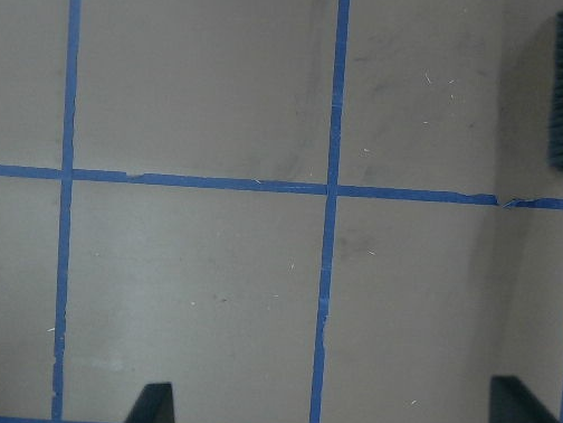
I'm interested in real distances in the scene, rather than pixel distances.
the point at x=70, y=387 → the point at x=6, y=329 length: 8 centimetres
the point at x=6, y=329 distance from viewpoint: 49 centimetres
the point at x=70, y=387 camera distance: 50 centimetres
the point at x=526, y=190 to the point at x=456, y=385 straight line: 19 centimetres
